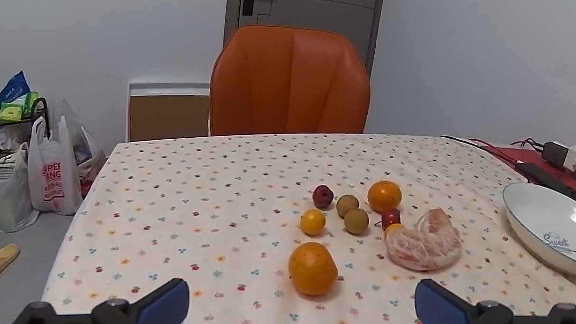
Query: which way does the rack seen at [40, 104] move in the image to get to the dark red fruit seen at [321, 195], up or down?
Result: down
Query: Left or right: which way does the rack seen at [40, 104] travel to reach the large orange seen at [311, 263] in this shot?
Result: right
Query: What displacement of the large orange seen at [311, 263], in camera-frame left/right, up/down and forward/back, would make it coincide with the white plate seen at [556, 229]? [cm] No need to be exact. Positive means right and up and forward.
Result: [+37, +1, +15]
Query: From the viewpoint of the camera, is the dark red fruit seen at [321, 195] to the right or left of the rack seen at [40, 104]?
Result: right
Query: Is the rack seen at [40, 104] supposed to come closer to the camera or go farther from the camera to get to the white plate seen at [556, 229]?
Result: closer
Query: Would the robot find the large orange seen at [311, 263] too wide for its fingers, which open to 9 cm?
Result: Nope
